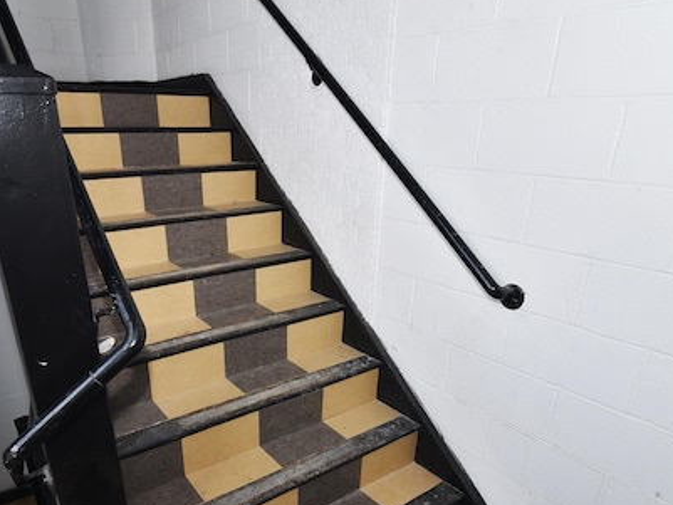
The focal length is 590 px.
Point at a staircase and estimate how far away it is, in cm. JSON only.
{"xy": [239, 391], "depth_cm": 201.6}
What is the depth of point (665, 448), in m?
1.455
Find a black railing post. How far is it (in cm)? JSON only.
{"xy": [56, 338], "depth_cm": 124.3}
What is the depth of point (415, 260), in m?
1.965
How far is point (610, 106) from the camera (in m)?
1.389
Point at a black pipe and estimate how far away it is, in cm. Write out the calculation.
Position in the image: (109, 361)
Endpoints: (19, 482), (69, 153)
Apparent span = √((69 − 19)² + (482 − 153)²) = 333 px
Real span ≈ 70.0 cm
Depth = focal length × real span ÷ apparent span = 590 × 70.0 ÷ 333 = 124.0 cm
